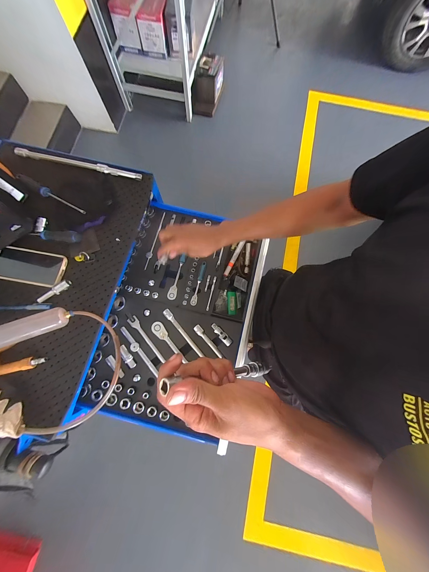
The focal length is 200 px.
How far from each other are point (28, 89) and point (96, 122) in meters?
0.451

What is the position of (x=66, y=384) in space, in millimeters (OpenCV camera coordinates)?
(-330, 221, 456)

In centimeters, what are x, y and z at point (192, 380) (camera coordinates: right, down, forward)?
(-2.2, 9.8, 21.2)

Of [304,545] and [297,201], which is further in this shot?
[304,545]

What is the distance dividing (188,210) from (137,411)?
1.856 feet

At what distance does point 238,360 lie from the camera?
1.660 feet

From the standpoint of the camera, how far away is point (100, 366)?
53.7 cm

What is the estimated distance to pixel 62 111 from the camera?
168.6cm

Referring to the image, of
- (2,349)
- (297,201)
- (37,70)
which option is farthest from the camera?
(37,70)

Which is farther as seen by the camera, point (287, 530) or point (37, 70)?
point (37, 70)

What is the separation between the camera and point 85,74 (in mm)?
1395

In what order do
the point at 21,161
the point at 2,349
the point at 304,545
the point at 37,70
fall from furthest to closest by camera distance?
the point at 37,70
the point at 304,545
the point at 21,161
the point at 2,349

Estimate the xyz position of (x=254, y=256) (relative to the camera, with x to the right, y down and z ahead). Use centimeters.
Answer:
(12.3, -9.2, 63.4)

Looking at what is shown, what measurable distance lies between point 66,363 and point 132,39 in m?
2.254

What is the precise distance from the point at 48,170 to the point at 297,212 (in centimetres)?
66.8

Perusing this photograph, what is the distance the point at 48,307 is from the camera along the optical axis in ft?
1.588

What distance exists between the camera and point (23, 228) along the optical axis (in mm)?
503

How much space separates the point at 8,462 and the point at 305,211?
2.699 ft

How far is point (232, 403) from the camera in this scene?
0.202 metres

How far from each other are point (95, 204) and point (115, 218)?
0.063 m

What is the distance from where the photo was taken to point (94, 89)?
1481 millimetres

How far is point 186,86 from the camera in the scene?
1.565 m

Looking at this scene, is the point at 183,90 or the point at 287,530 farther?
the point at 183,90
